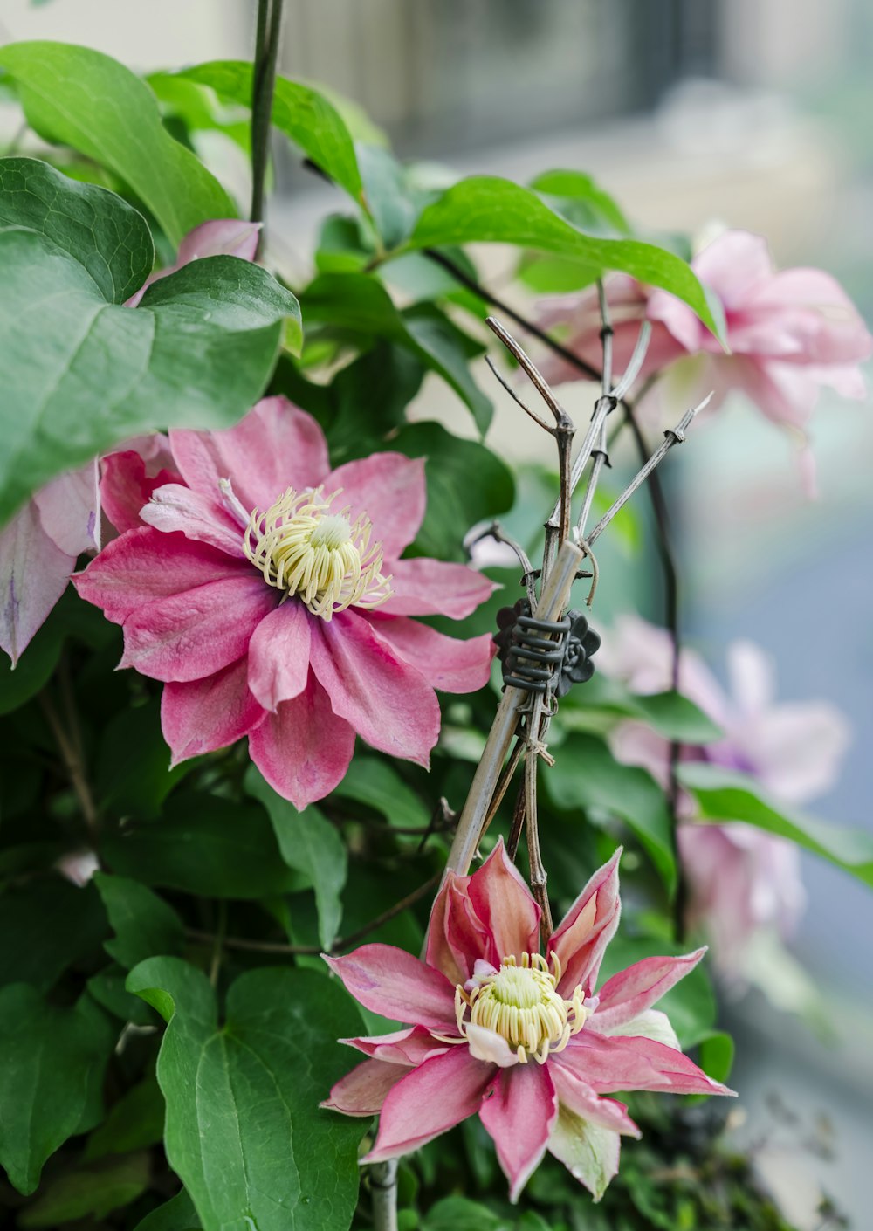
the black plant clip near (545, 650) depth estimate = 41.5 cm
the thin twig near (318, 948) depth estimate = 51.3 cm
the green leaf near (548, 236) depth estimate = 51.9 cm
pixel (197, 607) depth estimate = 43.0 cm
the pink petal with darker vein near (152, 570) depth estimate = 43.0 cm
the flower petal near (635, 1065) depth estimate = 40.3 cm
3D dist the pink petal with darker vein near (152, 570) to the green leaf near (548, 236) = 17.2 cm
